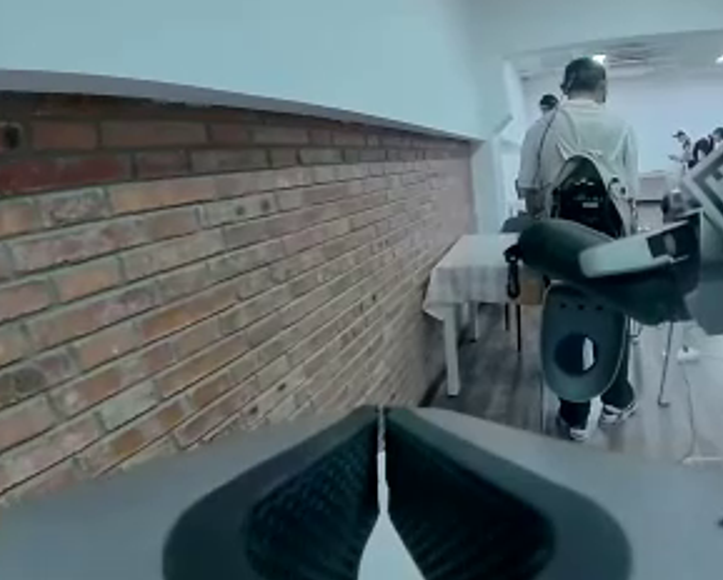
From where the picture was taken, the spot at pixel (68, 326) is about 52.0 cm away.
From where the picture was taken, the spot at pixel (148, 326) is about 65.0 cm away.
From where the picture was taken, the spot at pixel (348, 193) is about 124.0 cm away.
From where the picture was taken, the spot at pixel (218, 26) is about 55.2 cm away.
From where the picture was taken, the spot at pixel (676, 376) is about 180.0 cm away.
